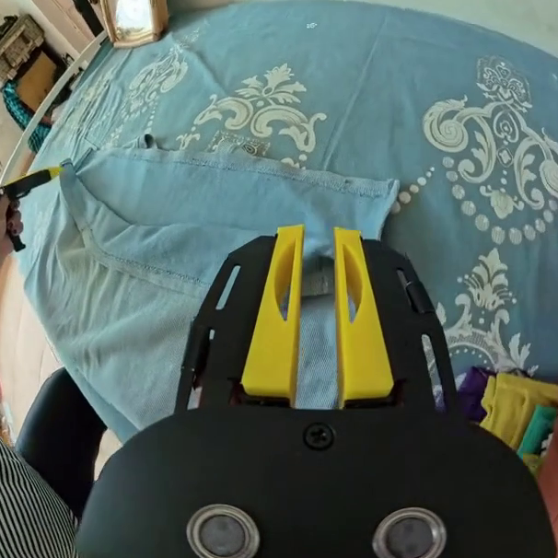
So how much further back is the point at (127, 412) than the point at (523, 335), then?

My estimate is 0.121 meters.

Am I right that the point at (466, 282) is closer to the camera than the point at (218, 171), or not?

yes

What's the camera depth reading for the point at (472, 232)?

About 0.261 meters from the camera.

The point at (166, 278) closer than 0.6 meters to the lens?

yes

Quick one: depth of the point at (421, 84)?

Somewhere near 0.304 meters.

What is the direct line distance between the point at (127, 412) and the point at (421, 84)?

roughly 0.708 meters

